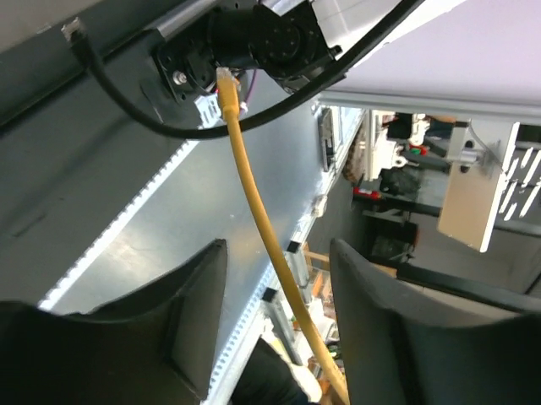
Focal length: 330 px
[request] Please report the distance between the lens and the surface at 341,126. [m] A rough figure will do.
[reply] 0.93 meters
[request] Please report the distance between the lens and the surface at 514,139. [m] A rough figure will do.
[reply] 0.77 meters
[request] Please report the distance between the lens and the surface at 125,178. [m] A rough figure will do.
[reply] 0.32 meters
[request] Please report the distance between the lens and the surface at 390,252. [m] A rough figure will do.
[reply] 4.23 meters
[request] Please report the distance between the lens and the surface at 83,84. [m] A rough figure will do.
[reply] 0.26 meters
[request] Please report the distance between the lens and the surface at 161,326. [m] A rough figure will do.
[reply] 0.07 meters
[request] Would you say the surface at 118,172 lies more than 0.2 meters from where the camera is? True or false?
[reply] True
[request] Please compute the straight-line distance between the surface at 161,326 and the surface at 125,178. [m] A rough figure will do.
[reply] 0.28 meters
